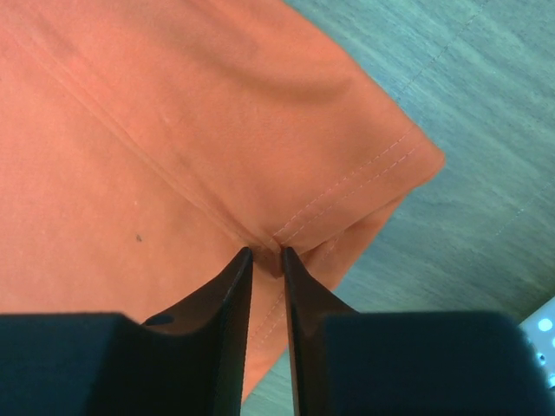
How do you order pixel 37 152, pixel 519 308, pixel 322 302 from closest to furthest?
pixel 322 302 → pixel 37 152 → pixel 519 308

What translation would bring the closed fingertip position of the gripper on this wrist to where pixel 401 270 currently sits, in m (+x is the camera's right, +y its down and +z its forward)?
(0.062, 0.009, 0.009)

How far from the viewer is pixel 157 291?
164 mm

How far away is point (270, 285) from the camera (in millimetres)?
158

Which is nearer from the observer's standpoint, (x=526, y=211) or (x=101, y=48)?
(x=101, y=48)

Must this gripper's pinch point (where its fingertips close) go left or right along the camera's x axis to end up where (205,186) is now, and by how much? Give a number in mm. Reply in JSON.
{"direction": "left", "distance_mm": 25}

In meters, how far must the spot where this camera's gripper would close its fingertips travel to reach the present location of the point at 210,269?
0.029

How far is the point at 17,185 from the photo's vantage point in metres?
0.146

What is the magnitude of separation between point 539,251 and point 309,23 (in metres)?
0.139

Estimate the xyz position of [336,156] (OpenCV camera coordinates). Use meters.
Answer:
(0.022, -0.021, 0.133)

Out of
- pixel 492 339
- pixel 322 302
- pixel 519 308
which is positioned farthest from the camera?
pixel 519 308

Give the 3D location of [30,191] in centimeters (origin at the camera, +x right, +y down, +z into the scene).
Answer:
(-10.8, -0.8, 14.7)

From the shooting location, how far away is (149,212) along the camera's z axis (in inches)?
5.82

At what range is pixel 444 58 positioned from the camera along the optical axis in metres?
0.123

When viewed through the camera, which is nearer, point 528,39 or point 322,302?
point 322,302

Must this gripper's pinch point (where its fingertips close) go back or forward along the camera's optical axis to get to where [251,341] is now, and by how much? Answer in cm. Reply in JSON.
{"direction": "forward", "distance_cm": 2.0}

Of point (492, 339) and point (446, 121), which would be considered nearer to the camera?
point (492, 339)

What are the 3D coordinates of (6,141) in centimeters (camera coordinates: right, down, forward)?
(-11.2, -2.8, 13.9)

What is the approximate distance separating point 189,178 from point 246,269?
46mm

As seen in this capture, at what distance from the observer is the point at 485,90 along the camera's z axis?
0.127m

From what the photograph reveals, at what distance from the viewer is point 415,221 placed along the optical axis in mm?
149

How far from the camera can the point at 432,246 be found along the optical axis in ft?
0.501

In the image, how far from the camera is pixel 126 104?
5.08 inches

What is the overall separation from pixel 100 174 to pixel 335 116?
0.324 feet

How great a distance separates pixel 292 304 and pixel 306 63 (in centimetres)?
8.2

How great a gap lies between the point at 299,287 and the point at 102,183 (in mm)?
98

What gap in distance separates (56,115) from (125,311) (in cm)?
9.5
